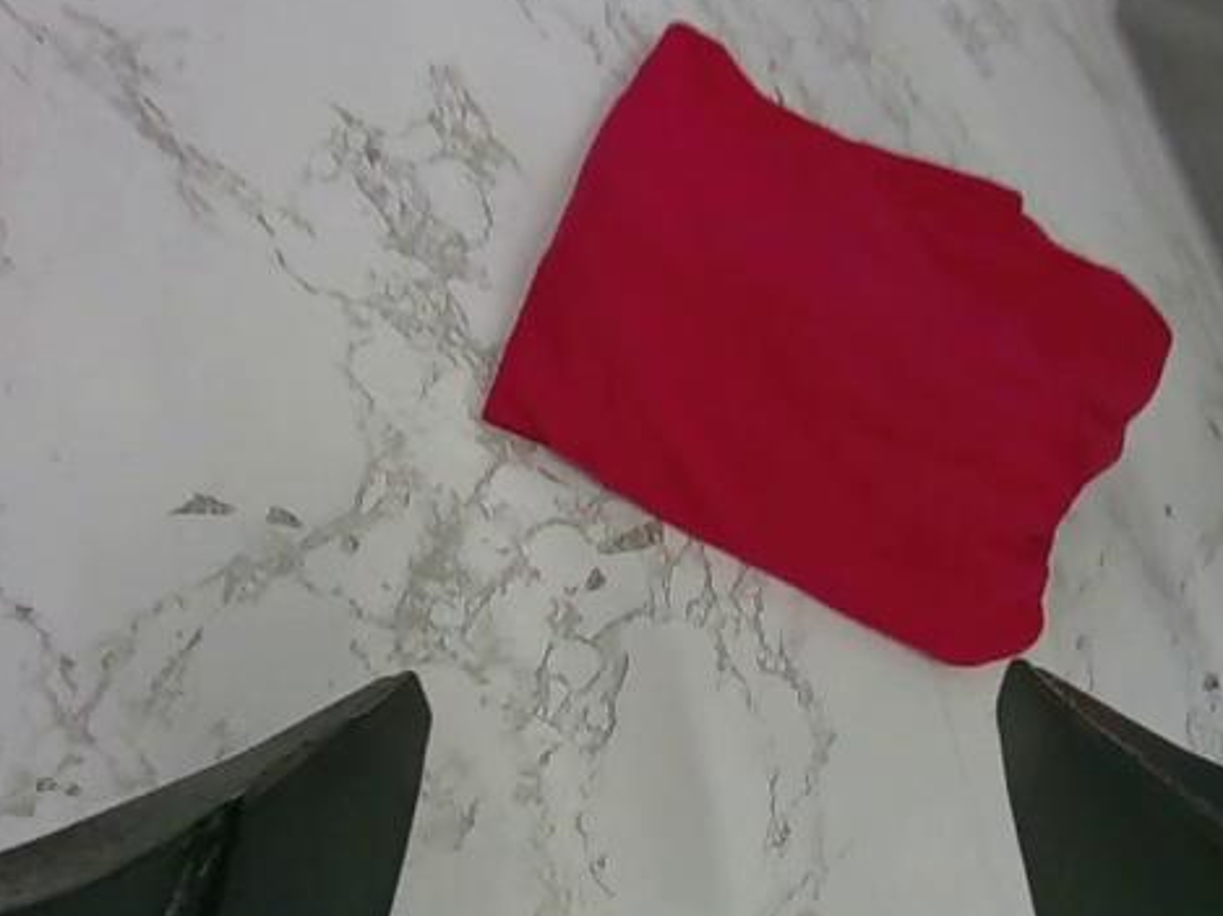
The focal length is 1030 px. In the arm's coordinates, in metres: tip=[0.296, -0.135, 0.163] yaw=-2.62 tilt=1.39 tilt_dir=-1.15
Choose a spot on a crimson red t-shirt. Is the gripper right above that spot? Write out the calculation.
Crimson red t-shirt: pixel (817, 343)
Where the gripper would land: (439, 876)
Offset right in the image ≈ 0.112 m
Offset up in the image ≈ 0.202 m
Image right, in the arm's axes = (cos(yaw), sin(yaw)) = (cos(-2.62), sin(-2.62)) = (-0.867, -0.498)
Image up, in the arm's axes = (-sin(yaw), cos(yaw)) = (0.498, -0.867)
Move = offset right × image right + offset up × image up = 0.112 × (-0.867, -0.498) + 0.202 × (0.498, -0.867) = (0.003, -0.231) m
Goal = tip + move = (0.296, -0.135) + (0.003, -0.231) = (0.299, -0.366) m
Distance to move = √(0.003² + (-0.231)²) = 0.231 m
Lined up (within 0.02 m)? 0.231 ≥ 0.02, so no
